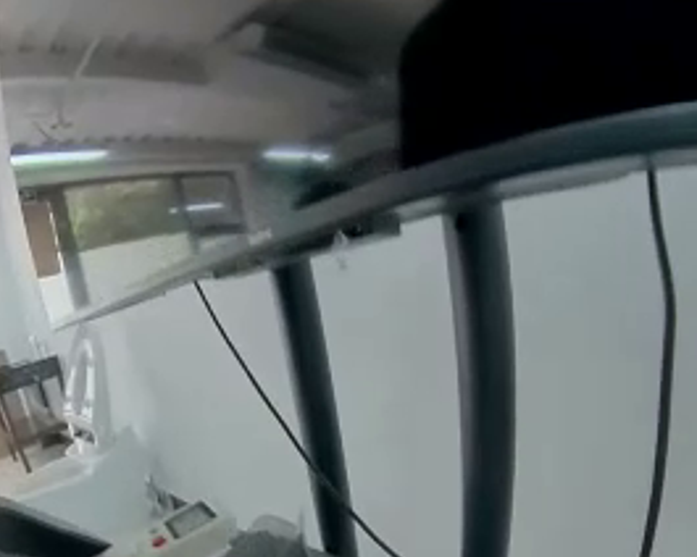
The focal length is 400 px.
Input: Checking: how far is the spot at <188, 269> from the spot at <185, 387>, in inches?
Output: roughly 51in
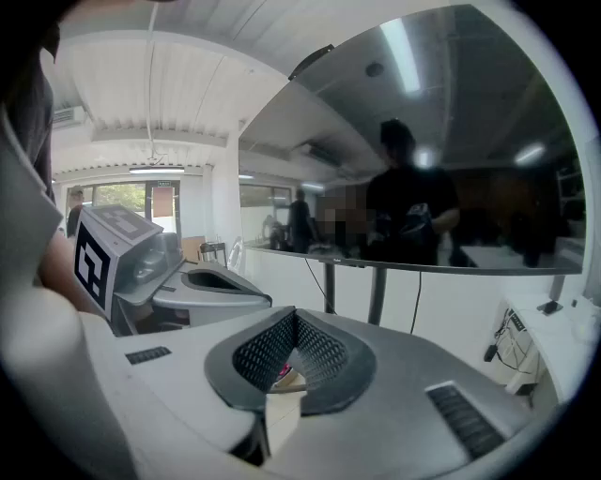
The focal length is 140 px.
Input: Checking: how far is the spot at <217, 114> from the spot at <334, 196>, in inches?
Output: roughly 101in
